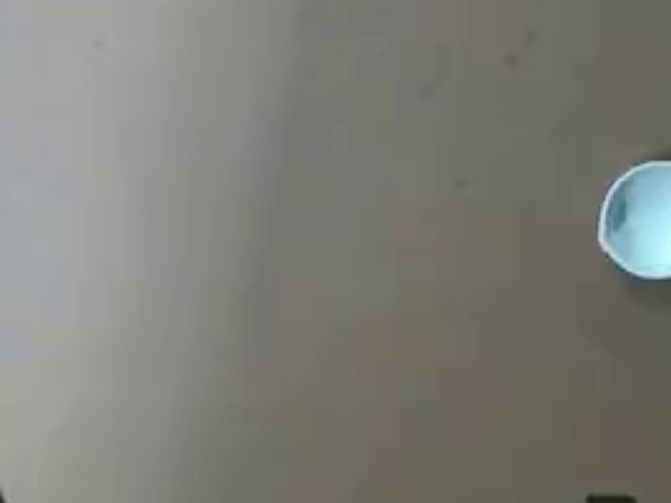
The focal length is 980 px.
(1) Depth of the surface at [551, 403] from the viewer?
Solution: 58.6 cm
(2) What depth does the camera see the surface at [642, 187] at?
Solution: 54.6 cm
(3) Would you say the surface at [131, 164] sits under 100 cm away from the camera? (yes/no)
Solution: Yes
